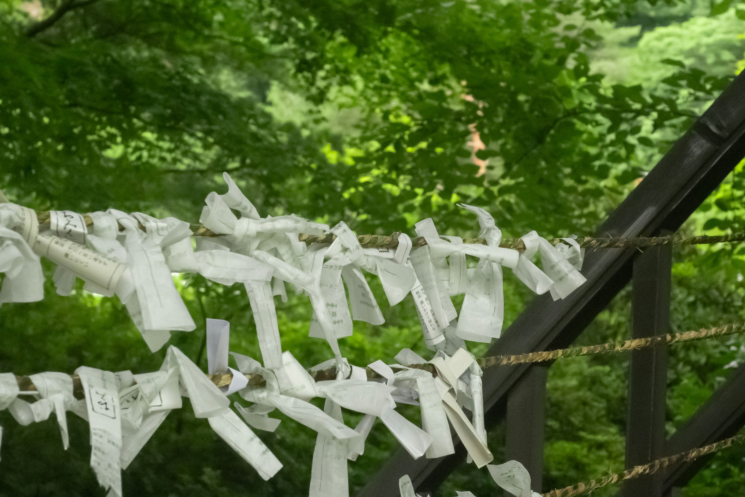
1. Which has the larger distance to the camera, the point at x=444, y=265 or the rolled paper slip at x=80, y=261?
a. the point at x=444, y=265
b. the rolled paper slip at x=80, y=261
a.
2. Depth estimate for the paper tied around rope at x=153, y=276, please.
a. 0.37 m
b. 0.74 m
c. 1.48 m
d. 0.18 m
b.
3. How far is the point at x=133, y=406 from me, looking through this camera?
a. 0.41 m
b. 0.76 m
b.
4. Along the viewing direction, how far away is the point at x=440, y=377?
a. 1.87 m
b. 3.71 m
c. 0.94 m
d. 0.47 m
c.
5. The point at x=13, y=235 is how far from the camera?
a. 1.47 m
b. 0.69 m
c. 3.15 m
b.
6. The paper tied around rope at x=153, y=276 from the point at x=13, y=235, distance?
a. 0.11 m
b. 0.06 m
a.
